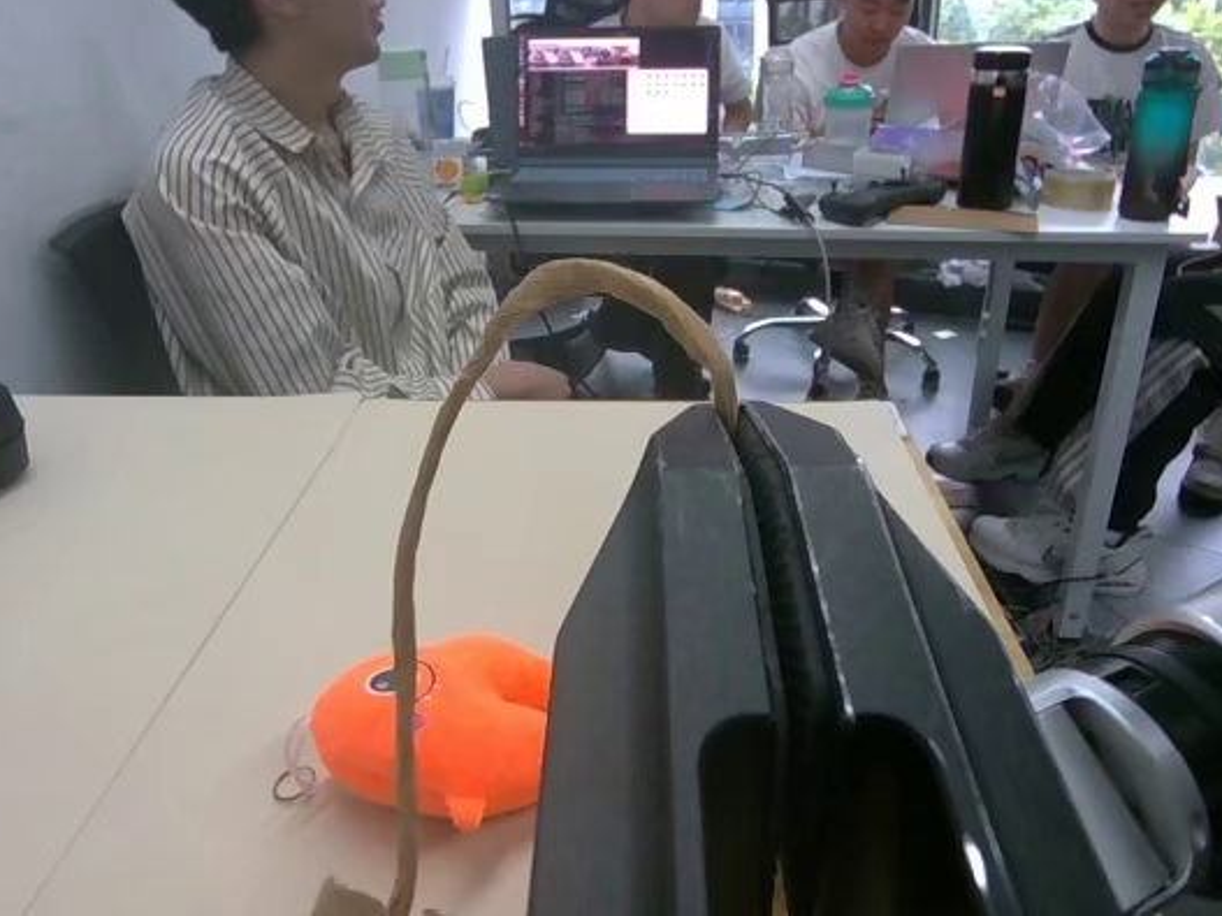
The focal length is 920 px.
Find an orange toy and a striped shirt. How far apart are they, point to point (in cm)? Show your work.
Orange toy: pixel (483, 689), depth ≈ 36.5 cm
Striped shirt: pixel (302, 277), depth ≈ 88.4 cm
Offset across the image ≈ 33.5 cm
Depth offset = 88.4 - 36.5 = 51.9 cm
Total distance = √(offset across the image² + depth offset²) = √(33.5² + 51.9²) = 61.8 cm
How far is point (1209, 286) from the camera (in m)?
1.20
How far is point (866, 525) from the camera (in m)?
0.07
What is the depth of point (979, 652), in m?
0.07
